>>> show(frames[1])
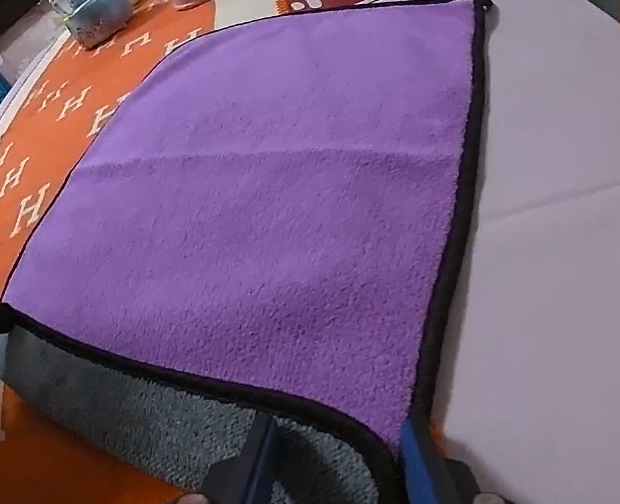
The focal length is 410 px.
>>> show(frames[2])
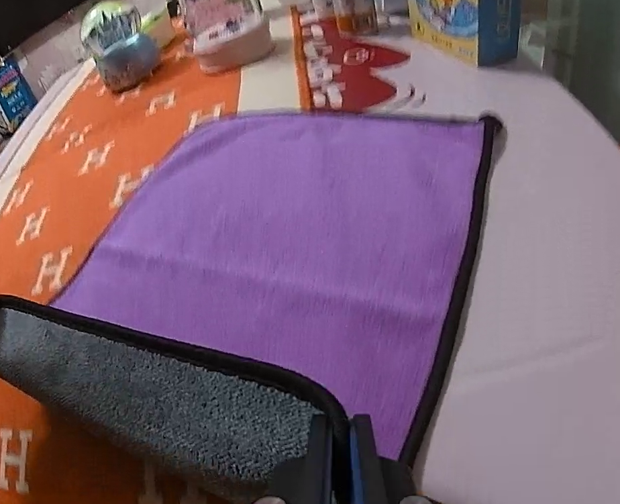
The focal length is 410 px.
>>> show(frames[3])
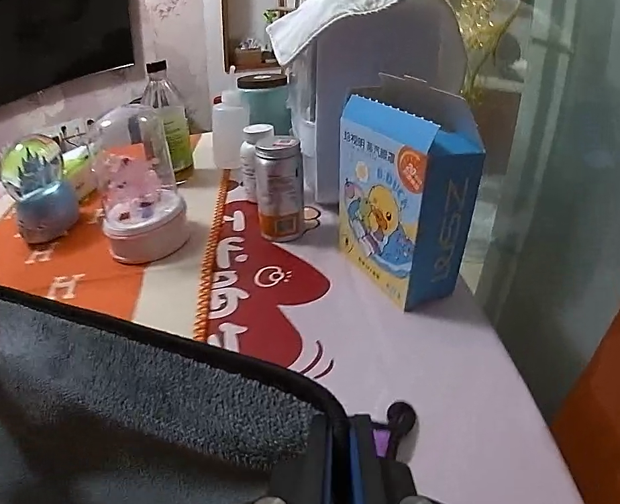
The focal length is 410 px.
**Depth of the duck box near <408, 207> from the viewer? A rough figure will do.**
Close to 33 cm.

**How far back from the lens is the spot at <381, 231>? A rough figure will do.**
It's 37 cm away.

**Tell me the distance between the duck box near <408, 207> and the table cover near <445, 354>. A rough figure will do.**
13 cm

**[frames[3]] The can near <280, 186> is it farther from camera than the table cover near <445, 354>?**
Yes.

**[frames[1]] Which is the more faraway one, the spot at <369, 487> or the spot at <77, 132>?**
I think the spot at <77, 132>.

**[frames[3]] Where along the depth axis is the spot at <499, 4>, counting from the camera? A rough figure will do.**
Somewhere near 35 cm.

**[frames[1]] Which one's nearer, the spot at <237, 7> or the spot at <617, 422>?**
That would be the spot at <617, 422>.

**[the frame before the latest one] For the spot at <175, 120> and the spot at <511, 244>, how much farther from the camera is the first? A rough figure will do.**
21 cm.

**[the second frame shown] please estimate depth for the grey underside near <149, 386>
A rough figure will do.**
15 cm or so.

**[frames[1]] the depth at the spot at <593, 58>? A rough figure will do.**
About 21 cm from the camera.

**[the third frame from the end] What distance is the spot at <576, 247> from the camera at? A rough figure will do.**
14 cm from the camera.

